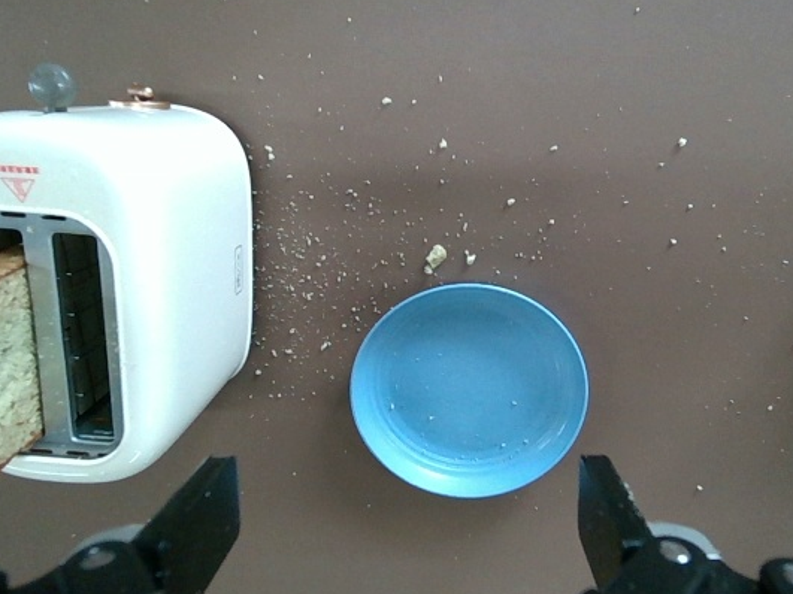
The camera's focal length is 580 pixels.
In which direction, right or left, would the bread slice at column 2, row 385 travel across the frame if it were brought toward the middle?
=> right
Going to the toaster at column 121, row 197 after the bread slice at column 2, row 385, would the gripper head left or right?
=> right
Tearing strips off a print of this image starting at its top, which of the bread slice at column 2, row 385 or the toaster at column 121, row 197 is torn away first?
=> the toaster
